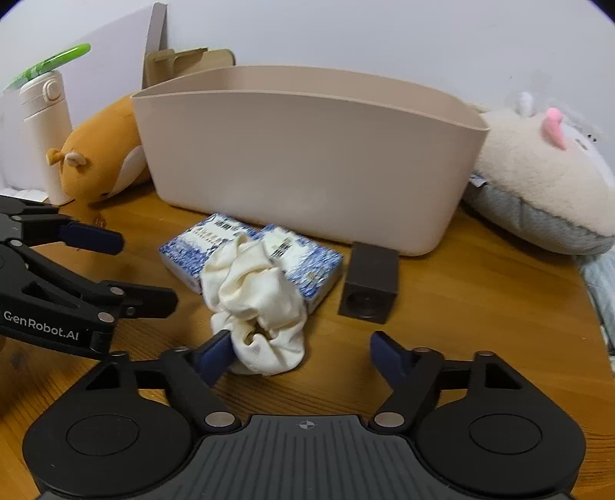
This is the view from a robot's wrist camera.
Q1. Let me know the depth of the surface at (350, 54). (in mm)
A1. Roughly 388 millimeters.

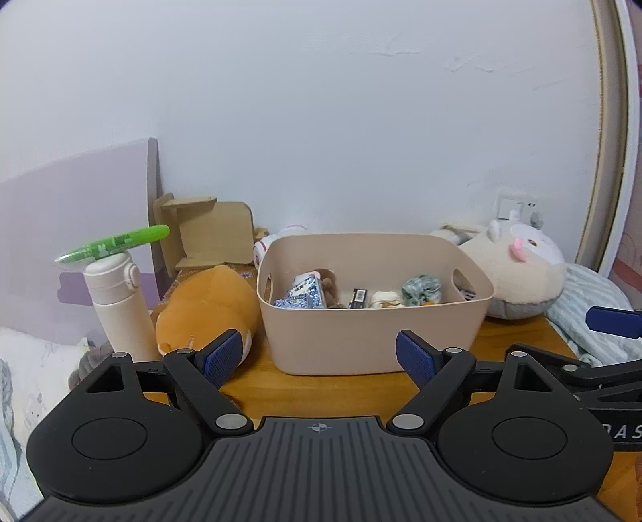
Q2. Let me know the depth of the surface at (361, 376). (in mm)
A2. Roughly 362 millimeters.

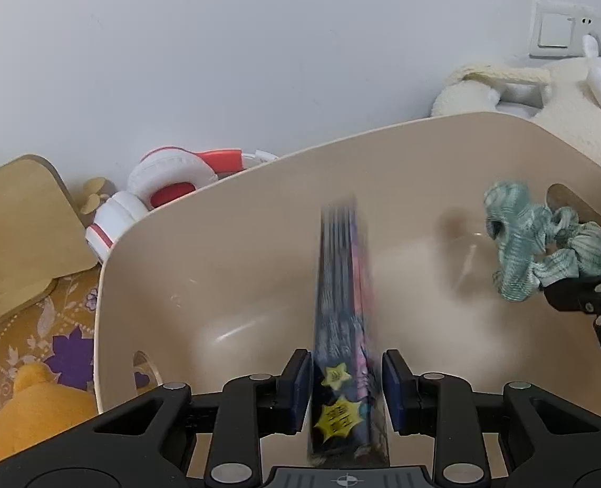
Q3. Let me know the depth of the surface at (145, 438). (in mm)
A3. Roughly 69 millimeters.

